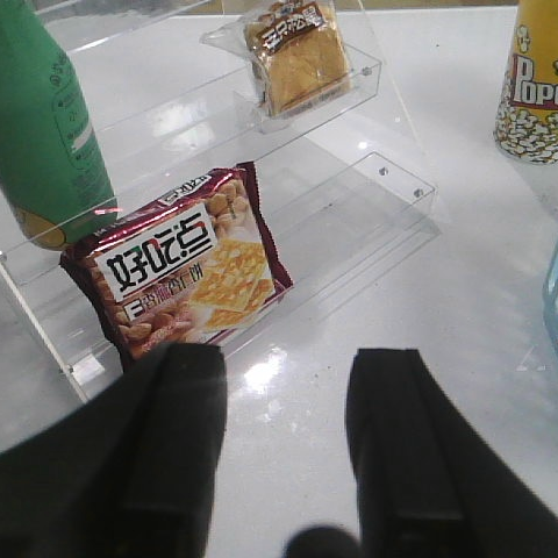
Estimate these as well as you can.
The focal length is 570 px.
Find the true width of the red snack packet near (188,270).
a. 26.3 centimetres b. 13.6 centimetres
b.
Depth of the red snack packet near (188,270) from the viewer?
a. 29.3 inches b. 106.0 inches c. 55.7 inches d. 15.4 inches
d.
